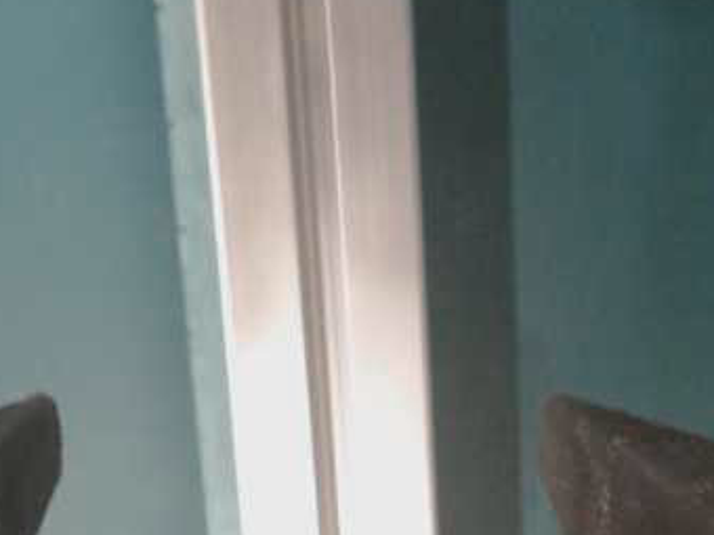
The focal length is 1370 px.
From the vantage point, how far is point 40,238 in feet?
0.819

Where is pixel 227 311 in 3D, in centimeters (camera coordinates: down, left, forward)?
(0.6, 1.8, 18.9)

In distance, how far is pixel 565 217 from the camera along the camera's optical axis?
0.253m

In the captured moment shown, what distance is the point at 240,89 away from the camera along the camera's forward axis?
0.184 meters

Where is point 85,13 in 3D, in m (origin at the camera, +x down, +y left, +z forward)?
(-0.045, 0.048, 0.241)

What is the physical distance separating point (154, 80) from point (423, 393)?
85 mm

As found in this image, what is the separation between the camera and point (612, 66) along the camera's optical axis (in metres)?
0.247

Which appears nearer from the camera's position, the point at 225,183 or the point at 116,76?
the point at 225,183

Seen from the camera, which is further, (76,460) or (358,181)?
(76,460)

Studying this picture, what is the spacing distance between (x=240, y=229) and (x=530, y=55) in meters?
0.082

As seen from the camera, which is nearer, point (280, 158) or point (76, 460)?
point (280, 158)

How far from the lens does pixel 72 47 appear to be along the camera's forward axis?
243mm

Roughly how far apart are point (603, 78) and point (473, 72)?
0.023 m

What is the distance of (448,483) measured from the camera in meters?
0.262

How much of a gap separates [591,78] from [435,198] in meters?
0.034

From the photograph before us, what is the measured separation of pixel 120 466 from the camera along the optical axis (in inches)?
10.25

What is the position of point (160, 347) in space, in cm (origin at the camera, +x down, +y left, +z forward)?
(1.5, 3.7, 25.5)

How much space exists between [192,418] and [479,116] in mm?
78

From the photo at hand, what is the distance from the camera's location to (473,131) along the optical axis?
248mm

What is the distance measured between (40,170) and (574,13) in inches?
3.89

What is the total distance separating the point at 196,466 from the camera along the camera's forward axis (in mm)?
261
